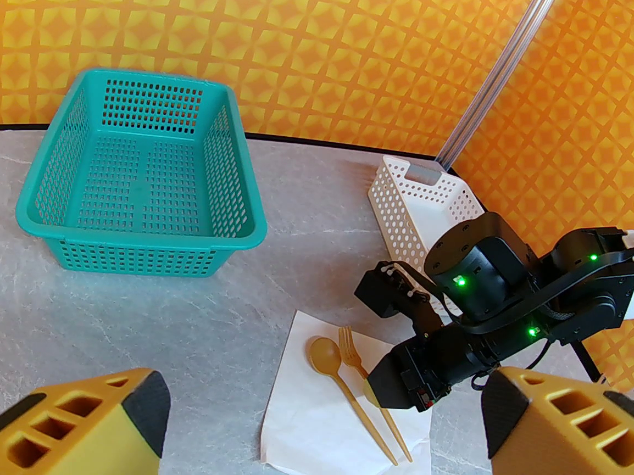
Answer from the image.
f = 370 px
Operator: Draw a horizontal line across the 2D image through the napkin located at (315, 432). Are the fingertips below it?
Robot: No
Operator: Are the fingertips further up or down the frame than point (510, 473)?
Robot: Up
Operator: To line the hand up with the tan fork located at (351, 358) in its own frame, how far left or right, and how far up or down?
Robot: 5.6 cm right; 26.6 cm down
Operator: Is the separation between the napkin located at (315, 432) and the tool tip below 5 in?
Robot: No
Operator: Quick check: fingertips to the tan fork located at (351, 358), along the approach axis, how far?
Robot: 22.0 cm
